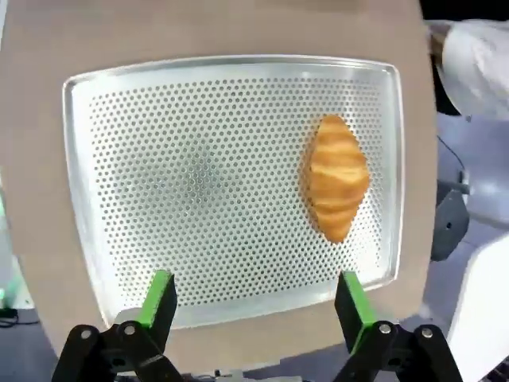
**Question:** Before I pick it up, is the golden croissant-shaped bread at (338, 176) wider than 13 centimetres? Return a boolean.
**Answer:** False

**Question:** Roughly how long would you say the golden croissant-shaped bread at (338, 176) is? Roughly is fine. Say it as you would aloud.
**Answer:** Fourteen centimetres.

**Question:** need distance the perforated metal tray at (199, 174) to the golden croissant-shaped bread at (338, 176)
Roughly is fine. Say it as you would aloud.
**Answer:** Fifteen centimetres.

